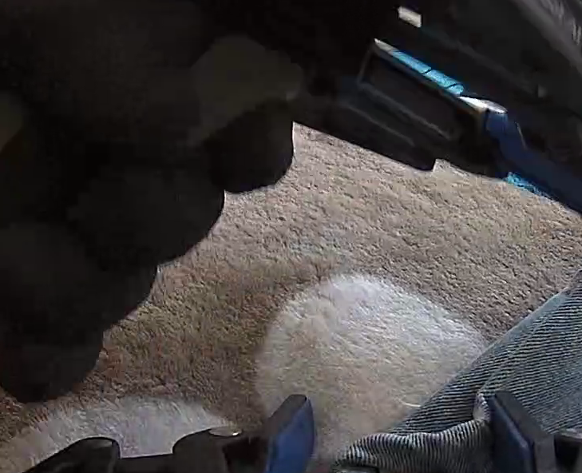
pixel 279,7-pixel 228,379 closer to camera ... pixel 279,7
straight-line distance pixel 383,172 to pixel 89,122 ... 17.6 cm
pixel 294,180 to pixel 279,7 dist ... 13.9 cm
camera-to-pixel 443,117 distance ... 16.9 cm
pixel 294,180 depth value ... 25.3 cm
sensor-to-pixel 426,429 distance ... 14.1 cm
